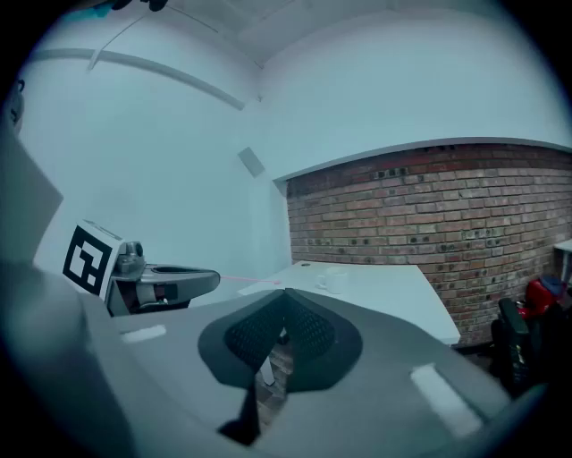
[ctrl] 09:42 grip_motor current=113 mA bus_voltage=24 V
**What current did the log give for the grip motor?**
The log gave a grip motor current of 113 mA.

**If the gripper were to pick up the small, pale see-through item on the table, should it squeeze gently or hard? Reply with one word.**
Gently

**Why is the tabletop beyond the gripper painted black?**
It isn't black; it's white.

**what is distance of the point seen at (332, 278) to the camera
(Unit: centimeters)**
50.9 cm

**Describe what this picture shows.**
A wide-angle view over a gripper shows a white table in a room with pale walls, a section of brick wall, and a black-and-white square marker on the left.

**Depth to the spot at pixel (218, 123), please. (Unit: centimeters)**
82.8 cm

